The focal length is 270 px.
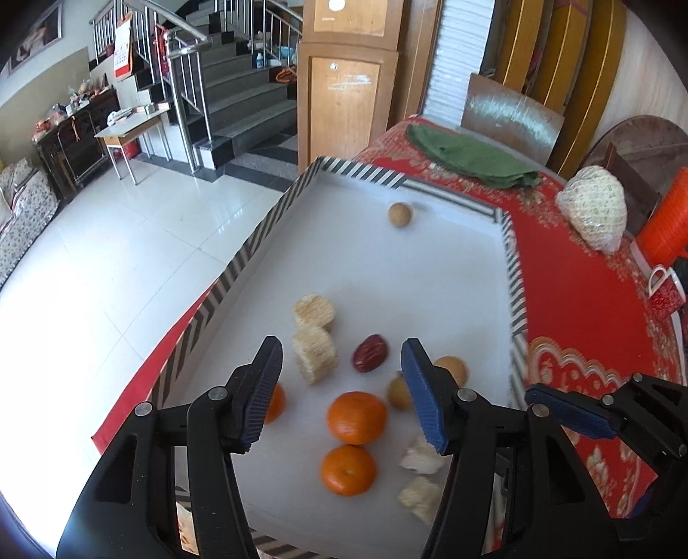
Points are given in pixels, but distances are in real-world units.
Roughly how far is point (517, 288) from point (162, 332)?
1212mm

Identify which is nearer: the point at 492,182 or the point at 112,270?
the point at 492,182

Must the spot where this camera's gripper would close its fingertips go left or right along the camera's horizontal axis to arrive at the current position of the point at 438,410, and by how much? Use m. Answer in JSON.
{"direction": "right", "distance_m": 0.030}

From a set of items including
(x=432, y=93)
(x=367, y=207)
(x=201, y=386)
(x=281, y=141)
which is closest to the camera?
(x=201, y=386)

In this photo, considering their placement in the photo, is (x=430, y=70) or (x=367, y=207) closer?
(x=367, y=207)

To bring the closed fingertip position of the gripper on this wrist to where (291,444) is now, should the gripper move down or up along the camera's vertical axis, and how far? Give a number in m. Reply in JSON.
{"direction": "down", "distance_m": 0.067}

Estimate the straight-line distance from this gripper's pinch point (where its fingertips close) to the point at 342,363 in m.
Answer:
0.05

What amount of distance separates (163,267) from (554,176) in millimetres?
1597

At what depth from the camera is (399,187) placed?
271 mm

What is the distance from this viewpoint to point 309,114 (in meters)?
1.00

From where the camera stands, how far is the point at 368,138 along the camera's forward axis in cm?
96.7

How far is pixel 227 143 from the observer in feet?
5.38

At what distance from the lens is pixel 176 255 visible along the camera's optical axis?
1.20 meters

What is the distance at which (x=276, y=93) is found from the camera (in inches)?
81.16

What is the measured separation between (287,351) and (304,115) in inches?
45.09

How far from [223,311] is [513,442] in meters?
0.19

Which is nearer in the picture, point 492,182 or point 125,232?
point 492,182

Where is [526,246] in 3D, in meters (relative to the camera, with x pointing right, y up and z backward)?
(0.233, 0.044, -0.273)

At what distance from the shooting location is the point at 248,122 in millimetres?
1836

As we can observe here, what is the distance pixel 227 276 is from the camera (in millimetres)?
177

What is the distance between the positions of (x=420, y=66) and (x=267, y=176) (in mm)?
1220

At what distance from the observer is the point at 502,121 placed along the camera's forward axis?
0.70m

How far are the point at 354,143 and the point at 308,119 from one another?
0.24m

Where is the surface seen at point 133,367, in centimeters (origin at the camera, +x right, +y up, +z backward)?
(-88.2, -36.8, -82.5)

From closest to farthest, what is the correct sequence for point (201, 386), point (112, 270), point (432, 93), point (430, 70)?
point (201, 386), point (430, 70), point (432, 93), point (112, 270)

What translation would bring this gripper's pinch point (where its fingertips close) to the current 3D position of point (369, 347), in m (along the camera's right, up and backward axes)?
(0.019, -0.008, -0.036)

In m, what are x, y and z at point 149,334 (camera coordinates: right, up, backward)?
(-0.840, -0.233, -0.927)
